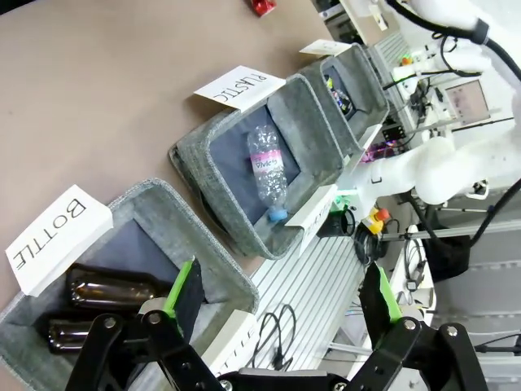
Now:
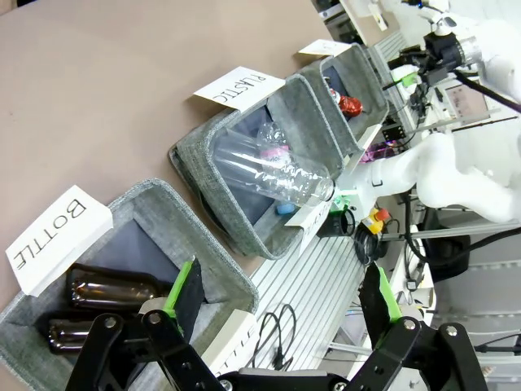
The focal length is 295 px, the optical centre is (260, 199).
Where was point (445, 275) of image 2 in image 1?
[445, 275]
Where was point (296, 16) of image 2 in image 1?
[297, 16]
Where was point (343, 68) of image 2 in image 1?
[344, 68]
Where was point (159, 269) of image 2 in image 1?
[158, 269]
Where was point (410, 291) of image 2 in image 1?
[410, 291]
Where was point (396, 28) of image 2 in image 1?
[396, 28]
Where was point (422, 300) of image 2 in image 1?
[422, 300]
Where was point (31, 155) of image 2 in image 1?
[31, 154]
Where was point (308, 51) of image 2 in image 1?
[308, 51]
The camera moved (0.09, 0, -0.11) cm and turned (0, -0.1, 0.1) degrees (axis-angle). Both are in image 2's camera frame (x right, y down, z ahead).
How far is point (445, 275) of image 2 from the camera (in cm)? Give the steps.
In image 1: (445, 275)
Lens distortion: too large to triangulate
Depth by eye ≈ 216.9 cm
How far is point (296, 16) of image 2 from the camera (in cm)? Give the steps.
In image 1: (297, 16)
Lens distortion: too large to triangulate
Depth by eye ≈ 71.8 cm
